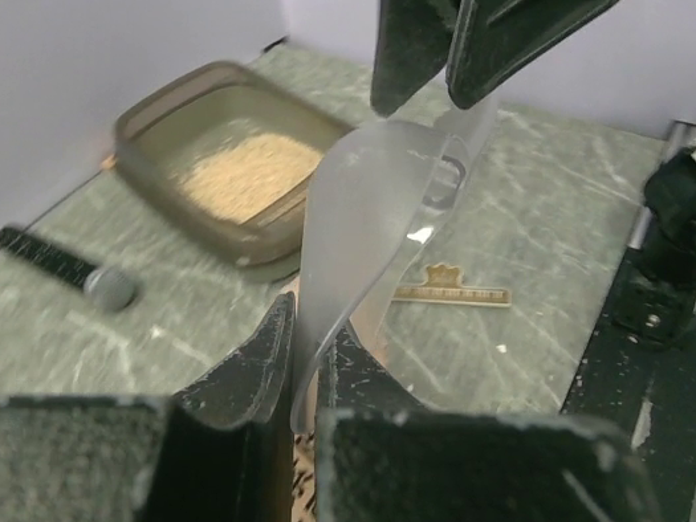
Query: distance camera the point at (251, 32)
Result: About 95.7 cm
Query: what is distance of the point at (260, 233) to the camera
Result: About 56.7 cm
Query: the depth at the point at (304, 353)?
Result: About 10.2 cm
Query: how far away is the point at (444, 445) from the camera in this shot
Result: About 3.3 cm
Query: Straight-line distance, the point at (642, 138) to the point at (260, 233)?
Result: About 56.4 cm
Query: What is the Euclidean distance between the point at (444, 445) and the point at (541, 211)?
Result: About 68.2 cm
